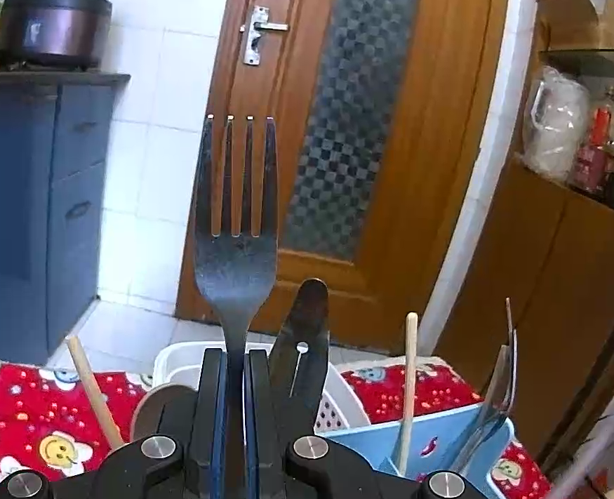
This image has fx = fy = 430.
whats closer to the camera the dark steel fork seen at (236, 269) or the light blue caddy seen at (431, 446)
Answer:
the dark steel fork
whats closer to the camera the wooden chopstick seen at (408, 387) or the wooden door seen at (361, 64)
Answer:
the wooden chopstick
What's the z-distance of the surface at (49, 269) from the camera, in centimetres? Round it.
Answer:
94 centimetres
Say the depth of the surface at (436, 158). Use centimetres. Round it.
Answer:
132 centimetres
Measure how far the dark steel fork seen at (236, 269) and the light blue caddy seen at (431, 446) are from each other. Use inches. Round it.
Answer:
6 inches
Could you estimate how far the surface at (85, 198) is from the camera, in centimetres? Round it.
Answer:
112 centimetres
